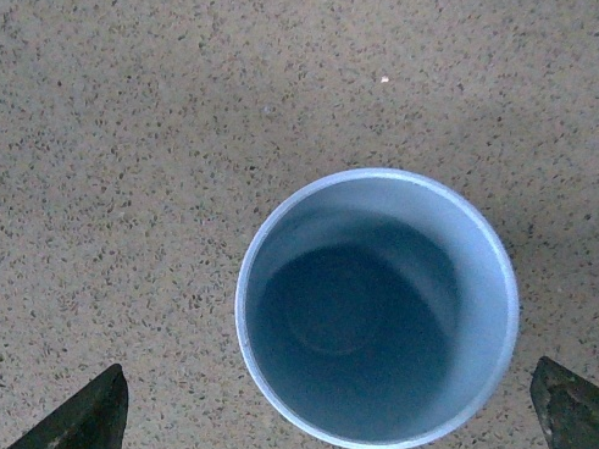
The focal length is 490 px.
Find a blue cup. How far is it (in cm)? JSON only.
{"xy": [377, 299], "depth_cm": 23.9}
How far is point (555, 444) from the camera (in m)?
0.090
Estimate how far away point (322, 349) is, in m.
0.236
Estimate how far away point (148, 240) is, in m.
0.240
